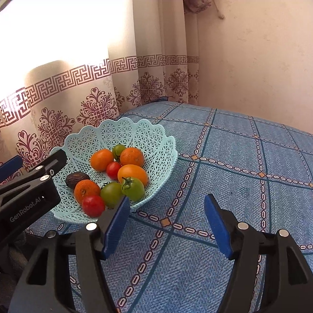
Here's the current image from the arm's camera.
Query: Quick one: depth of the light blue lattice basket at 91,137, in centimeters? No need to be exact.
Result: 27
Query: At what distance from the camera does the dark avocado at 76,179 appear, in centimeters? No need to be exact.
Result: 20
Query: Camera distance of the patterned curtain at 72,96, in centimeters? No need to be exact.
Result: 33
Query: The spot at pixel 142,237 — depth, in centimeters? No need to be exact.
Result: 15
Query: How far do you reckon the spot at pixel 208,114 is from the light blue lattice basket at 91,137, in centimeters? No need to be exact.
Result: 32
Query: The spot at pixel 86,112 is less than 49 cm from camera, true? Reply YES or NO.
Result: YES
